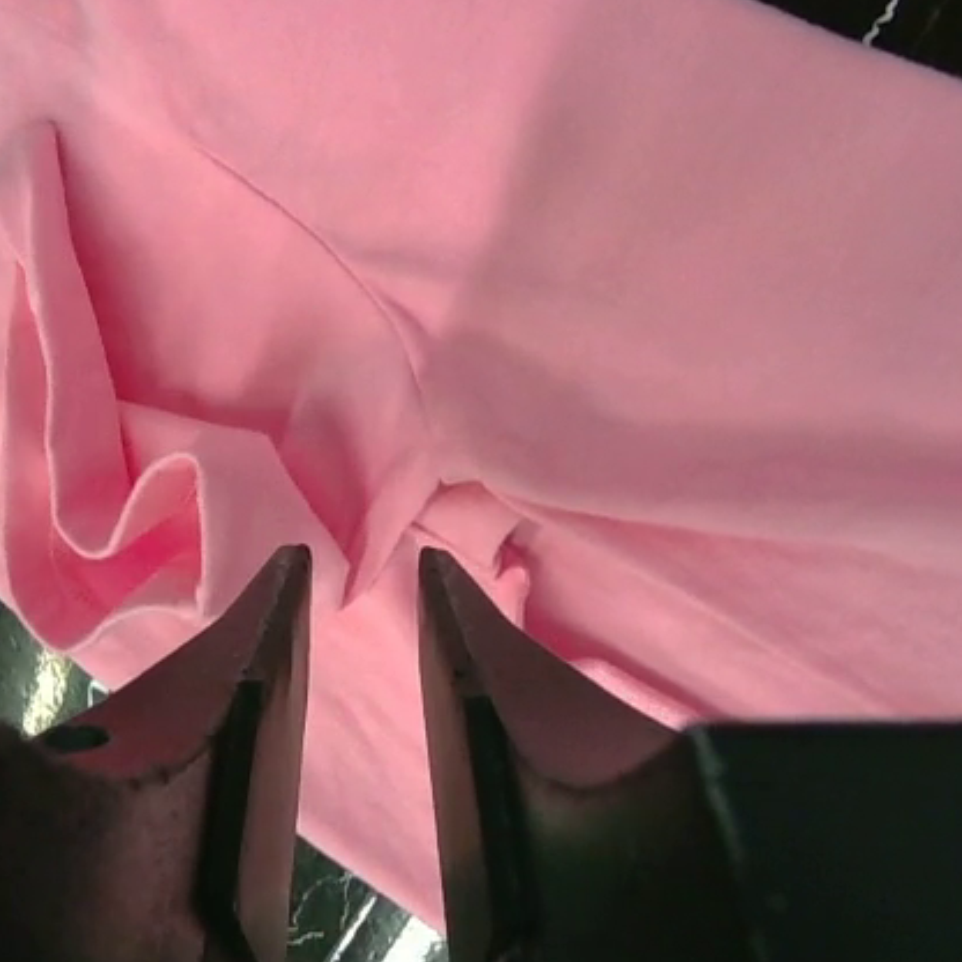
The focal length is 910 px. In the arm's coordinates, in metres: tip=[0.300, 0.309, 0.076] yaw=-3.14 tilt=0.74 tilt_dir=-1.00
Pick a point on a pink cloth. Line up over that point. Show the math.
Pink cloth: pixel (359, 220)
Where the gripper would land: (459, 490)
Error right in the picture: about -0.024 m
Error up in the picture: about 0.054 m
Picture right, in the arm's axes = (cos(yaw), sin(yaw)) = (cos(-3.14), sin(-3.14)) = (-1.000, -0.002)
Picture up, in the arm's axes = (-sin(yaw), cos(yaw)) = (0.002, -1.000)
Move = error right * picture right + error up * picture up = -0.024 * (-1.000, -0.002) + 0.054 * (0.002, -1.000) = (0.024, -0.054) m
Goal = tip + move = (0.300, 0.309) + (0.024, -0.054) = (0.324, 0.255) m
Length of the move = sqrt(0.024^2 + (-0.054)^2) = 0.059 m
Lined up before moving (within 0.02 m)? 0.059 >= 0.02, so no
